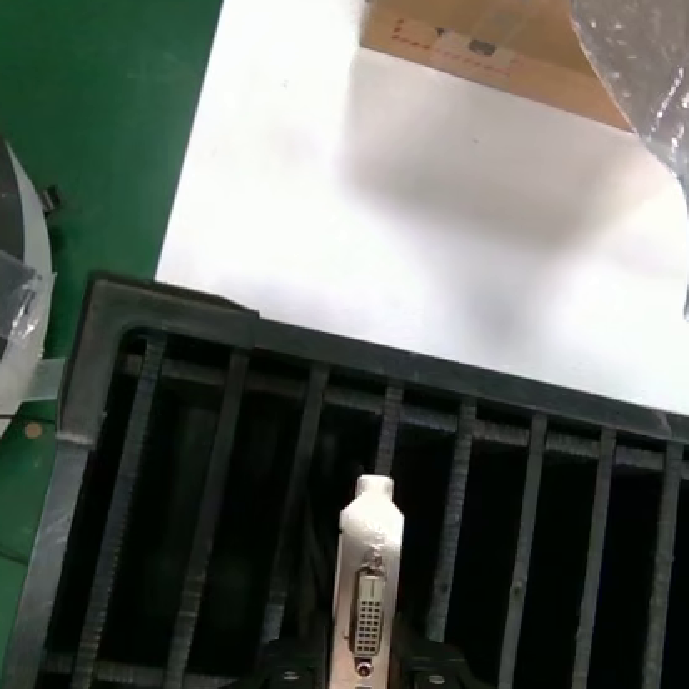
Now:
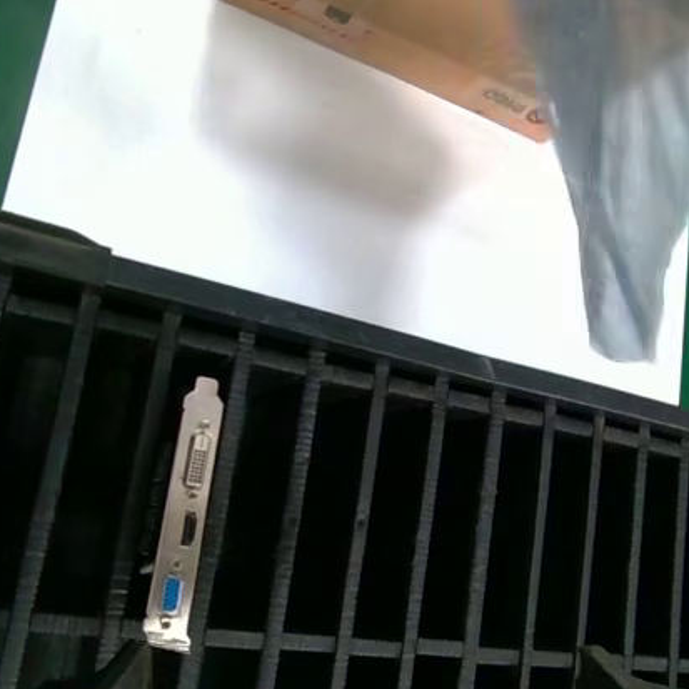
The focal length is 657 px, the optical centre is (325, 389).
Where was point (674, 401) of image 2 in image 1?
out of view
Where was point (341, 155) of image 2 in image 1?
[487, 191]
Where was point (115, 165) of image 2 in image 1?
[262, 218]
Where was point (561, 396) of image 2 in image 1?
out of view
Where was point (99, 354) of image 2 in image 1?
[247, 409]
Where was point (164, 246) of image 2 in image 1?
[309, 294]
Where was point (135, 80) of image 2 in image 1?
[281, 134]
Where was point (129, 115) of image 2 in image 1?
[274, 169]
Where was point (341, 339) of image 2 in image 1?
[494, 396]
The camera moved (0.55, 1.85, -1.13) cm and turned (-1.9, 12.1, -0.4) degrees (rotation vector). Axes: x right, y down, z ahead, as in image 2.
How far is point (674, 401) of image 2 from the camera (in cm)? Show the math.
In image 1: out of view, so can't triangulate
Depth ≈ 61.9 cm
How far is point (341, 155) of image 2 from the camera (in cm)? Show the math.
In image 1: (487, 191)
Lens distortion: small
With the camera's turn undone = (487, 191) rotated by (1.9, -12.1, 0.4) degrees = (347, 174)
Shift in y = 174 - 155 = 19 px
Pixels from centre = 174 - 389 = -215 px
Depth = (focal length * move down - pixels from centre * move ahead) / shift = (657 * 1.85 - (-215) * (-1.13)) / 19 = (1215.45 - 242.95) / 19 = 972.5 / 19 = 51.2 cm
